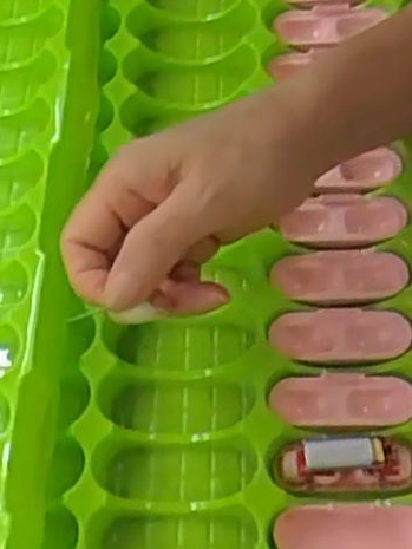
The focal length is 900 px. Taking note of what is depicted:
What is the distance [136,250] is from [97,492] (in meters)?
0.112

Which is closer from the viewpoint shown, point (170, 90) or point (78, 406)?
point (78, 406)

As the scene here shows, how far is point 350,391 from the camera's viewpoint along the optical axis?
0.409 m

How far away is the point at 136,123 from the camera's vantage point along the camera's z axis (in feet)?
1.625

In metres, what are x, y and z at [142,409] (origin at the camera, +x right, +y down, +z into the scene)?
(-0.030, 0.064, 0.430)

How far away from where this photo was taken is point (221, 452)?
1.346ft

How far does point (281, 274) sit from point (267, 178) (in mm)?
91

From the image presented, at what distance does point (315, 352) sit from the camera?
422 mm

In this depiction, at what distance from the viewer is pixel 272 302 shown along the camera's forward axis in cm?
42.7

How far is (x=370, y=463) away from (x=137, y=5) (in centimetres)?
28.5

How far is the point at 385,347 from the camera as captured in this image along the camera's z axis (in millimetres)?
422

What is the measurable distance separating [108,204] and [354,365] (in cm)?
14.0

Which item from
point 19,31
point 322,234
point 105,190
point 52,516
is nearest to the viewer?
point 105,190

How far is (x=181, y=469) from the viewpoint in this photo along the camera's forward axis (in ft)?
1.358

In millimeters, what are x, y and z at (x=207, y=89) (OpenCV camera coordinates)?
(1, -103, 504)

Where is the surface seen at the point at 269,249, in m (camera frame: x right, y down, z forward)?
(0.032, -0.012, 0.443)

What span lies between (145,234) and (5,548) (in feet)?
0.440

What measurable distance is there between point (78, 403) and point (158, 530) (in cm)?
7.6

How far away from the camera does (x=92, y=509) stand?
15.00 inches

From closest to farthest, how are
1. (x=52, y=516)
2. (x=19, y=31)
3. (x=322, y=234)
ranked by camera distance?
(x=52, y=516) < (x=322, y=234) < (x=19, y=31)

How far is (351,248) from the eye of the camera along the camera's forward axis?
0.439 metres

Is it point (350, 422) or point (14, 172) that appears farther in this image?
point (14, 172)

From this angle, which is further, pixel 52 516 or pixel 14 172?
pixel 14 172
